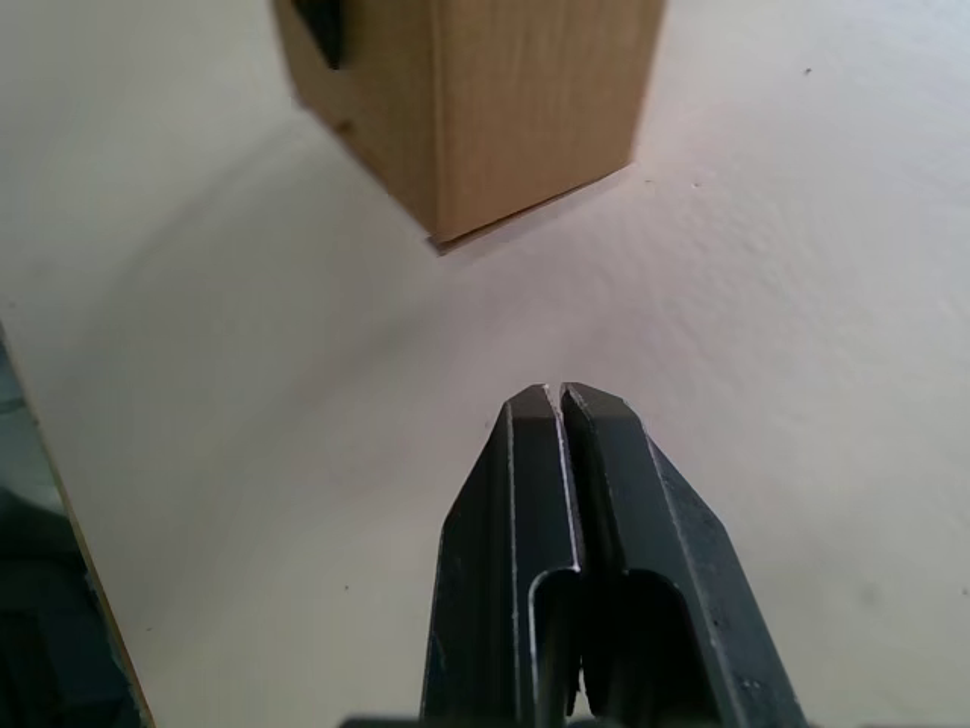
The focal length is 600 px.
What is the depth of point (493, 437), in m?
0.07
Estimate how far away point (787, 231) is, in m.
0.16
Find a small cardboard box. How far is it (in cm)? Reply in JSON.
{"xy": [482, 106], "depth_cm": 13.7}
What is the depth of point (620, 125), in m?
0.17
